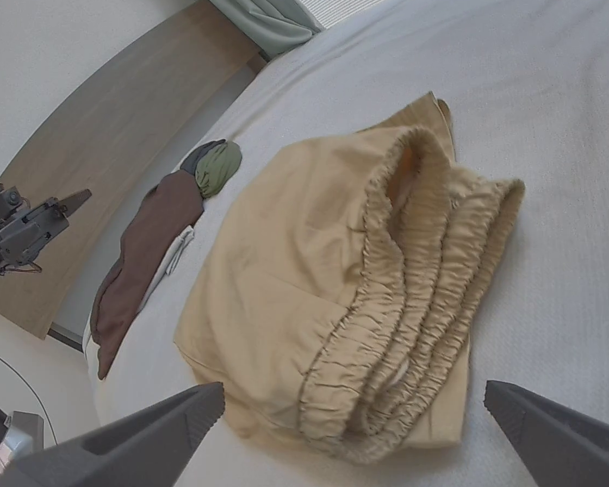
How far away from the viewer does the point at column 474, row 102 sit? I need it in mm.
193 millimetres
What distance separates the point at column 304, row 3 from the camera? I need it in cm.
104.1 centimetres
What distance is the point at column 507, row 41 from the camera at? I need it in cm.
21.3 centimetres
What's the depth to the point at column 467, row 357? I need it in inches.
4.1 inches
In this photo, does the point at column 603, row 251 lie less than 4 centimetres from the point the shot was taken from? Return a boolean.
false
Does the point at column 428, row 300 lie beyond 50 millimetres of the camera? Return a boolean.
true
